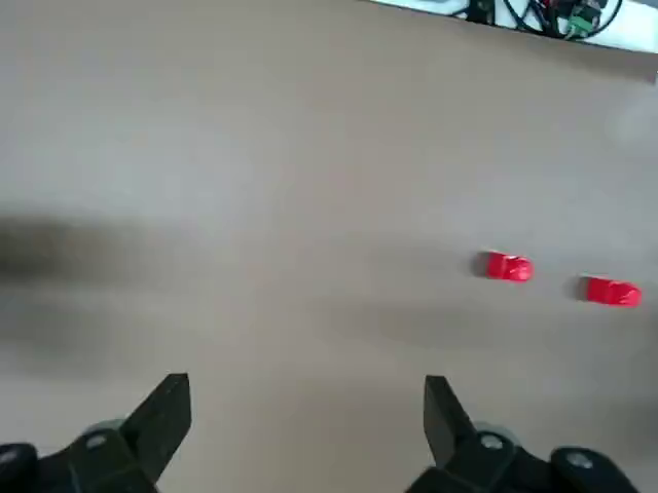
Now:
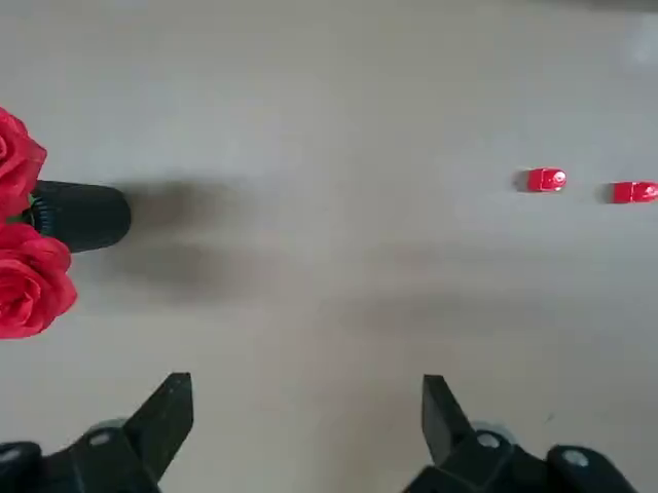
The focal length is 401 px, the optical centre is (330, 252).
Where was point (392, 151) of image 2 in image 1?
[329, 212]
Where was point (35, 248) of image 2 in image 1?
out of view
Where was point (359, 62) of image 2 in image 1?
[299, 101]
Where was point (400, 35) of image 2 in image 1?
[352, 75]
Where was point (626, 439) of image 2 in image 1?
out of view
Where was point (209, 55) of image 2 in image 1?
[112, 71]
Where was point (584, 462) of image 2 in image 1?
on the gripper
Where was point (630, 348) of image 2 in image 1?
hidden
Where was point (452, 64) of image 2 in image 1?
[412, 117]
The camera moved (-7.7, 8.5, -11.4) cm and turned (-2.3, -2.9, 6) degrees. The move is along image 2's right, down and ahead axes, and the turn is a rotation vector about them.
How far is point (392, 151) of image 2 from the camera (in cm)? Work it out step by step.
Same point in image 1: (329, 212)
Lens distortion: small
Corrected for the turn = (329, 212) rotated by (2.3, 2.9, -6) degrees = (344, 195)
Shift in x = 344 - 392 = -48 px
Pixels from centre = 344 - 330 = 14 px
Depth = (focal length * move right - pixels from centre * move ahead) / shift = (401 * (-7.7) - 14 * (-11.4)) / (-48) = (-3087.7 - (-159.6)) / (-48) = -2928.1 / (-48) = 61.0 cm
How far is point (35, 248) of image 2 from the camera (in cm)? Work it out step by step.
Same point in image 1: out of view, so can't triangulate
Estimated depth: about 30.3 cm
